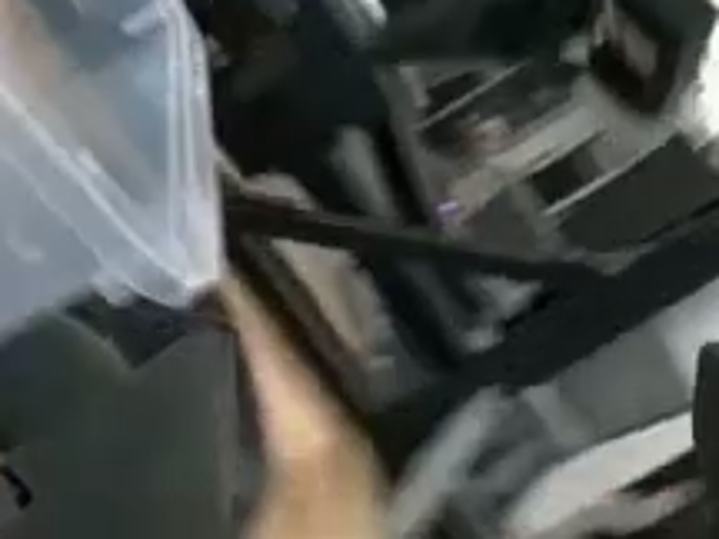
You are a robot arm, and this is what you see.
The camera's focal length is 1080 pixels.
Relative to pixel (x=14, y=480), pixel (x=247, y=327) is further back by 0.526 m.
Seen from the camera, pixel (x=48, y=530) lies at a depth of 0.067 m.
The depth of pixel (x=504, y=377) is 0.706 m.
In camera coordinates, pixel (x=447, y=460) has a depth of 0.683 m.
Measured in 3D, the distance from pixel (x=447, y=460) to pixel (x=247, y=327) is 0.167 m.
